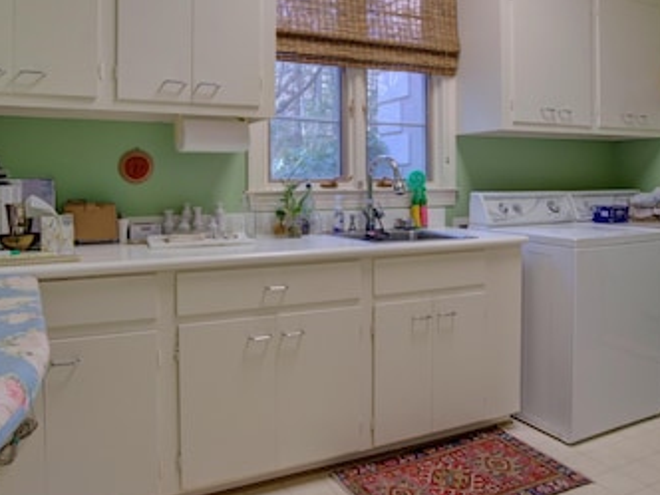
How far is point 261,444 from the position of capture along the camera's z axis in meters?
2.09

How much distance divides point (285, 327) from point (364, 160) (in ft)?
3.64

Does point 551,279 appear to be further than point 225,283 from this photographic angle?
Yes

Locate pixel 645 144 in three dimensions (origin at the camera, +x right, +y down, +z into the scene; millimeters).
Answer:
(1977, -658, 3385)

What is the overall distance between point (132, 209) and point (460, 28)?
1931 millimetres

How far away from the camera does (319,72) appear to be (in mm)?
2696

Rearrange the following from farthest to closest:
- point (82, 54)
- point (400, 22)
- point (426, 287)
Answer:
1. point (400, 22)
2. point (426, 287)
3. point (82, 54)

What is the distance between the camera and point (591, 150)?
11.4 feet

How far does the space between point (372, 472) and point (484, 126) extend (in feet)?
5.63

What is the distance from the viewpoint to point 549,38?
2.77 metres

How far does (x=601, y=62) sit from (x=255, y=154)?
78.0 inches

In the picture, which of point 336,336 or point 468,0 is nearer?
point 336,336

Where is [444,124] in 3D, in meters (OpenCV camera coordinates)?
(0.63, -0.69, 2.98)

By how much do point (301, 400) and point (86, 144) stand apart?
1322 millimetres

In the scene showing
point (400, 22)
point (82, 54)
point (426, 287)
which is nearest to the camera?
point (82, 54)

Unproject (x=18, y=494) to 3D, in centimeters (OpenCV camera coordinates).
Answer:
(-94, 74, 180)

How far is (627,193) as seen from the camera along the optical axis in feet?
11.2

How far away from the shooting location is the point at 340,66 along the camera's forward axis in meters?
2.69

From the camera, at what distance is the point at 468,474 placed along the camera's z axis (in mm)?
2257

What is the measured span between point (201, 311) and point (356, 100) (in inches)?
55.2

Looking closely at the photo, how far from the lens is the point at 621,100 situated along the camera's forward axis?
9.96 ft

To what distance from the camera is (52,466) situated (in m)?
1.82
